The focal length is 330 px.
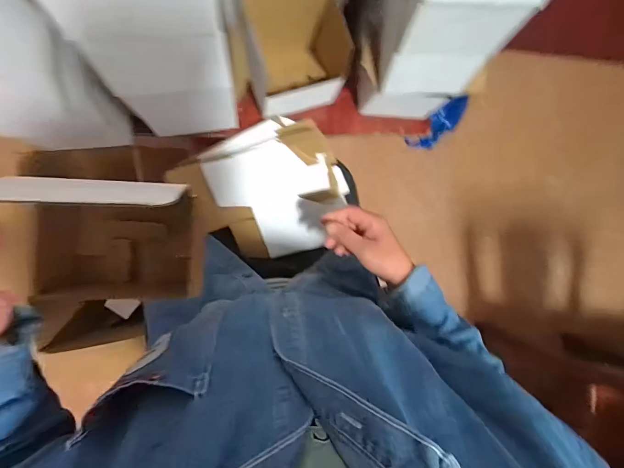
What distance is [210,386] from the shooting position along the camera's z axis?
0.892 ft

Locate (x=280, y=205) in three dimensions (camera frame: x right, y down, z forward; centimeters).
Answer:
(-5.3, -4.7, 55.4)

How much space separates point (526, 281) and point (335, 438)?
4.405 feet

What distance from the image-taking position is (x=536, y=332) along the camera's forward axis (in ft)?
3.742

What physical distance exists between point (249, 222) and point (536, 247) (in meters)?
1.181

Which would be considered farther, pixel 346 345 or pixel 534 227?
pixel 534 227

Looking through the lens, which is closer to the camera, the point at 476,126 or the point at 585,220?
the point at 585,220

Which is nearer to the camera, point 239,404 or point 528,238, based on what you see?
point 239,404

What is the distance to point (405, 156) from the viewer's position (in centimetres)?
127.0

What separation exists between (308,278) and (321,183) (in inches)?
6.20

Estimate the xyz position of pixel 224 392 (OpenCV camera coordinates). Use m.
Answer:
(-0.071, 0.128, 0.268)

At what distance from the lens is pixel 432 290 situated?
43.7 centimetres

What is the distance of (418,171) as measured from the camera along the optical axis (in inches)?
50.46

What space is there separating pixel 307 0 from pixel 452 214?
39.19 inches

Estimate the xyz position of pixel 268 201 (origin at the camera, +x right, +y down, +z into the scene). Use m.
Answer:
(-0.072, -0.053, 0.550)

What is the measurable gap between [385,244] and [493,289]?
0.994 metres

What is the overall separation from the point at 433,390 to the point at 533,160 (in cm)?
120.5

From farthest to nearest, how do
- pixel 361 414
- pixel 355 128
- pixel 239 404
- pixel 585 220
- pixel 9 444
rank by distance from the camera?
pixel 585 220 → pixel 355 128 → pixel 9 444 → pixel 239 404 → pixel 361 414

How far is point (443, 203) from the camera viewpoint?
1.283m

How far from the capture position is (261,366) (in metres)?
0.292

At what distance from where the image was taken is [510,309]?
1.190m

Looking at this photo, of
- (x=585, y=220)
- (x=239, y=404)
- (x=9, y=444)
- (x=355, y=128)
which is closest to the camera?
(x=239, y=404)

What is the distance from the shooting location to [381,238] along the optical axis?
1.455 feet
